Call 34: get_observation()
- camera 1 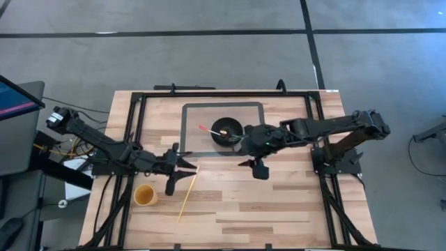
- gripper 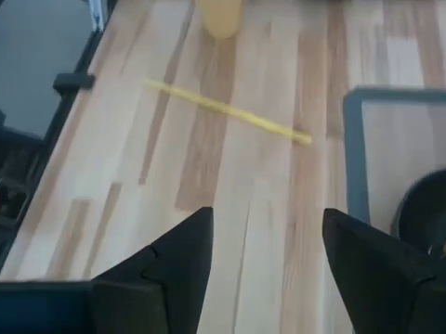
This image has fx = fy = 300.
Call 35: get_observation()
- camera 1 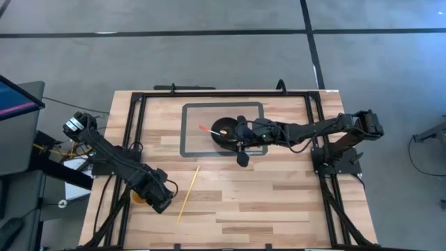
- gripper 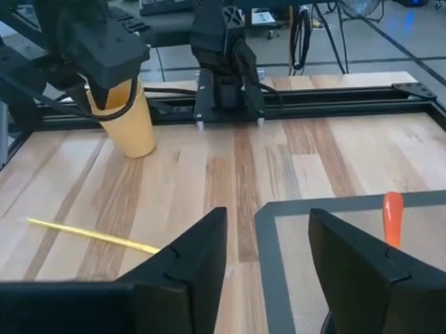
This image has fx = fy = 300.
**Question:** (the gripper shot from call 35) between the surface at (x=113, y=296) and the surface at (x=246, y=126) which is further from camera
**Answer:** surface at (x=246, y=126)

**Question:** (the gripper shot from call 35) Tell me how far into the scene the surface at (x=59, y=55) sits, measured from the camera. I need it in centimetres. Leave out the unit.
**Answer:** 31.6

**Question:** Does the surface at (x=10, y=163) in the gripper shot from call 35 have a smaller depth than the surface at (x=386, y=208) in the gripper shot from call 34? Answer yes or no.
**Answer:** no

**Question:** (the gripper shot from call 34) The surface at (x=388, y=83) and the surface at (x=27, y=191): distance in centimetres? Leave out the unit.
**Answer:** 49.9

